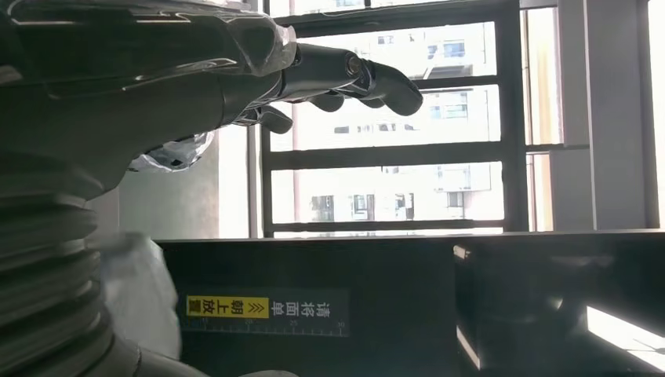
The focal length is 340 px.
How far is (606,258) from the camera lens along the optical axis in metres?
0.326

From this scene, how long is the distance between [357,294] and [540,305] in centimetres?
17.9

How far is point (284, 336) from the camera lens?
35.1cm

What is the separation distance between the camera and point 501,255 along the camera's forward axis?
334 mm

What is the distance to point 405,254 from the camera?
0.341m

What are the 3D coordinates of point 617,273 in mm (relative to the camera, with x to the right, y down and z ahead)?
(276, 79, 324)

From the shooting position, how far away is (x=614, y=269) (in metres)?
0.325

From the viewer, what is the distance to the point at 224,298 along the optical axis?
0.359 meters

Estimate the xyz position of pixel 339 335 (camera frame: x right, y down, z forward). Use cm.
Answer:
(0.7, 14.6, 34.4)

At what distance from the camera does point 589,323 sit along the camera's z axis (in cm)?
32.4

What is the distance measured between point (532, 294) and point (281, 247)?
254 mm

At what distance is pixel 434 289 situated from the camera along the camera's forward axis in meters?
0.337

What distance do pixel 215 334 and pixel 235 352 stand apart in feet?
0.095

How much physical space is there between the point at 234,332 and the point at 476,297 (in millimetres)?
251

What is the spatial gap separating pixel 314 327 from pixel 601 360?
0.279 metres

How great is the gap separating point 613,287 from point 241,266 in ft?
1.213

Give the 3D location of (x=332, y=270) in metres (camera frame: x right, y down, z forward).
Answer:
(0.000, 0.081, 0.347)

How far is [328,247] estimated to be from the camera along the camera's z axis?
349mm
